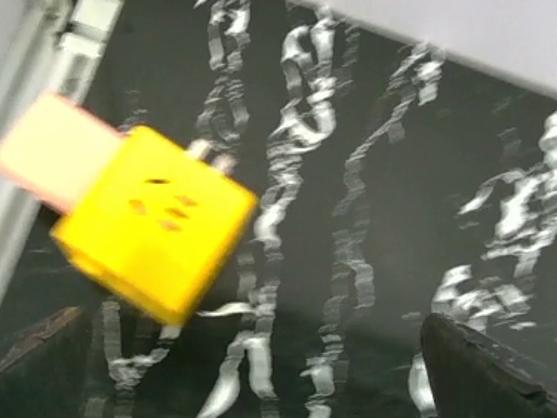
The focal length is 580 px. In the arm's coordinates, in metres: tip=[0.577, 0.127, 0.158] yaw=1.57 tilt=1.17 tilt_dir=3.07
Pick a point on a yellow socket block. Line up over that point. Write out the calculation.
Yellow socket block: pixel (156, 239)
Spot straight below the gripper: (210, 373)
Gap right in the picture ≈ -0.029 m
Gap up in the picture ≈ 0.047 m
Picture right, in the arm's axes = (cos(yaw), sin(yaw)) = (cos(1.57), sin(1.57)) = (0.001, 1.000)
Picture up, in the arm's axes = (-sin(yaw), cos(yaw)) = (-1.000, 0.001)
Move = gap right × picture right + gap up × picture up = -0.029 × (0.001, 1.000) + 0.047 × (-1.000, 0.001) = (-0.047, -0.029) m
New position = tip + move = (0.577, 0.127) + (-0.047, -0.029) = (0.530, 0.098) m
Distance to move = √((-0.047)² + (-0.029)²) = 0.055 m
Already lined up (within 0.02 m)? 0.055 ≥ 0.02, so no
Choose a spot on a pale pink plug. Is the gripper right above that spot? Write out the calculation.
Pale pink plug: pixel (52, 150)
Spot straight below the gripper: (210, 373)
Gap right in the picture ≈ -0.075 m
Gap up in the picture ≈ 0.086 m
Picture right, in the arm's axes = (cos(yaw), sin(yaw)) = (cos(1.57), sin(1.57)) = (0.001, 1.000)
Picture up, in the arm's axes = (-sin(yaw), cos(yaw)) = (-1.000, 0.001)
Move = gap right × picture right + gap up × picture up = -0.075 × (0.001, 1.000) + 0.086 × (-1.000, 0.001) = (-0.086, -0.075) m
New position = tip + move = (0.577, 0.127) + (-0.086, -0.075) = (0.491, 0.052) m
Distance to move = √((-0.086)² + (-0.075)²) = 0.114 m
Lined up (within 0.02 m)? 0.114 ≥ 0.02, so no
